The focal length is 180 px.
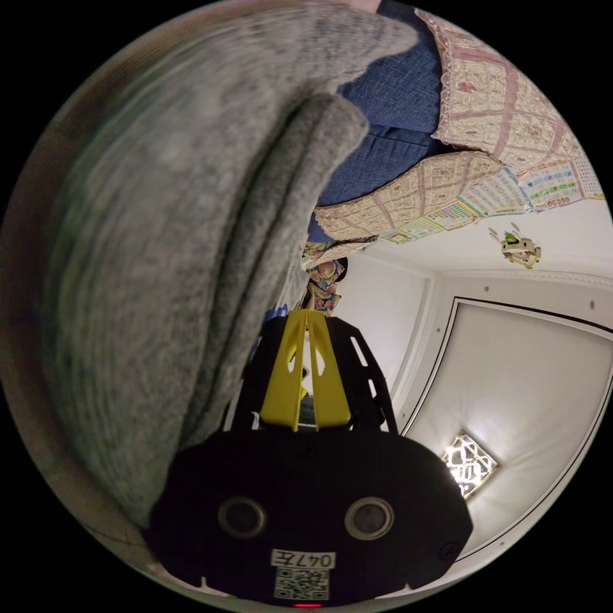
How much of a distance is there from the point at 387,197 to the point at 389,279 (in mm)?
3749

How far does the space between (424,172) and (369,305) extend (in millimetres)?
3938

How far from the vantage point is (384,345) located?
15.096ft

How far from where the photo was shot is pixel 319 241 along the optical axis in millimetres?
1748

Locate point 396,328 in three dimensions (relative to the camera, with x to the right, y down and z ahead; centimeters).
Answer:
(234.1, 43.5, 453.7)

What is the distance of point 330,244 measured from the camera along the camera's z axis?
2.06 m

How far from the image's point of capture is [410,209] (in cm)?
106.9

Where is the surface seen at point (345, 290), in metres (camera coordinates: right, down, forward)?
(0.881, -0.539, 4.367)

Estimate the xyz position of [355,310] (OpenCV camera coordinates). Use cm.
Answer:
(114.1, -4.9, 444.2)

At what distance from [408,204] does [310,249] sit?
1.18 meters

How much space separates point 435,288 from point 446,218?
9.897ft

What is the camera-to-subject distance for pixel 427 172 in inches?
24.85

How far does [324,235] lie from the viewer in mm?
1597

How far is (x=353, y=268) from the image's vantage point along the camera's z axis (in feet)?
14.07

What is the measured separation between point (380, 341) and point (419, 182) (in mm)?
4316

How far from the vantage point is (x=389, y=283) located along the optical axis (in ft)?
14.25

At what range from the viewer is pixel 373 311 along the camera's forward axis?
14.609 feet
